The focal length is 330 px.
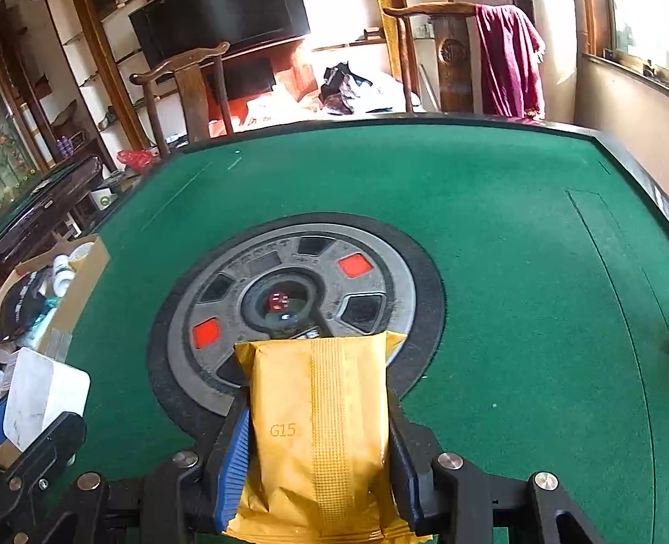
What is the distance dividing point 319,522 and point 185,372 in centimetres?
16.5

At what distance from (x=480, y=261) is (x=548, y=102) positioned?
1658mm

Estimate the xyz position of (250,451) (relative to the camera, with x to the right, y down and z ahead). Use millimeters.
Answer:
(-26, 55, 89)

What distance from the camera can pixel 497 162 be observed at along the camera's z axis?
36.0cm

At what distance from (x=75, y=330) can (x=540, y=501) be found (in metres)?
0.39

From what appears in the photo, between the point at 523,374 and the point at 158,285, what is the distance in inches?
12.44

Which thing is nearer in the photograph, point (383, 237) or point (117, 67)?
point (383, 237)

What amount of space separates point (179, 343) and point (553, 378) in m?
0.26

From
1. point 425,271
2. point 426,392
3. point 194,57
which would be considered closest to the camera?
point 426,392

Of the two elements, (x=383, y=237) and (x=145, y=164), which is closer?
(x=383, y=237)

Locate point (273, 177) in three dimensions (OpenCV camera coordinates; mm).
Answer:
(-79, -126, 423)

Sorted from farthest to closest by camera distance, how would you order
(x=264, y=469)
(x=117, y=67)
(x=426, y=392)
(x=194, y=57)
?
(x=117, y=67) > (x=194, y=57) > (x=426, y=392) > (x=264, y=469)

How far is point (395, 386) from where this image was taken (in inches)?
7.05

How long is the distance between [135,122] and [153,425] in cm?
294.3

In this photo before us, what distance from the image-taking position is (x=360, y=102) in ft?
5.24

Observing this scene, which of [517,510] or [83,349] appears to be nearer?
[517,510]

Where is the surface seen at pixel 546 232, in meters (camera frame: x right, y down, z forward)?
(0.190, -0.040, 0.254)

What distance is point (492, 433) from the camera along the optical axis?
14.5cm

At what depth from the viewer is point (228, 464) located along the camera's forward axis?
7.0 cm

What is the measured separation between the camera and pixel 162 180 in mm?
542

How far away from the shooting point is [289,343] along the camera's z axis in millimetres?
110

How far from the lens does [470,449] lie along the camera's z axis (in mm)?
142

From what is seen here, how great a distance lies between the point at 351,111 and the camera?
1664mm
